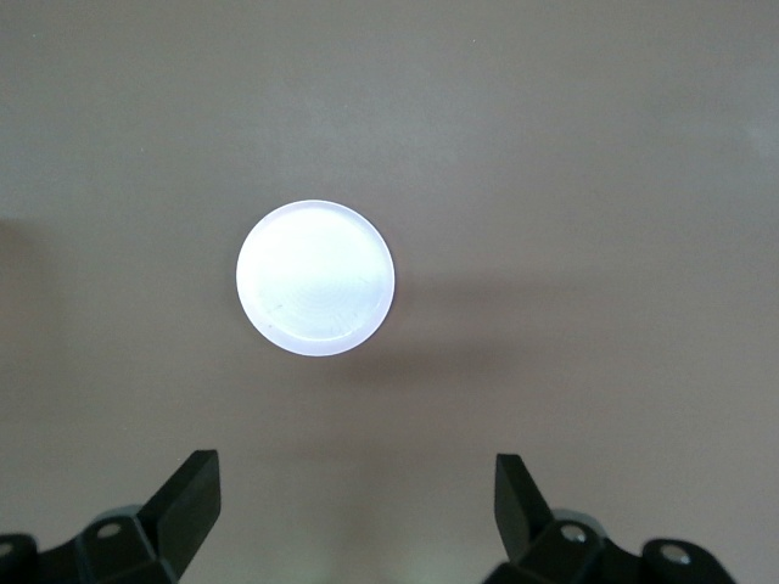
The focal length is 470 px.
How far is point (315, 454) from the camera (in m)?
0.602
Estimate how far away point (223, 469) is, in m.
0.606
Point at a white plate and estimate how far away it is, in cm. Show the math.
Location: (314, 273)
Opposite edges: (236, 278), (393, 278)
Size in pixels = 393 - 236 = 157 px
Actual size: about 18.3 cm
Distance from the camera = focal length * actual size / size in pixels = 470 * 18.3 / 157 = 54.8 cm
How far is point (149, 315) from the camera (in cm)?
57.1
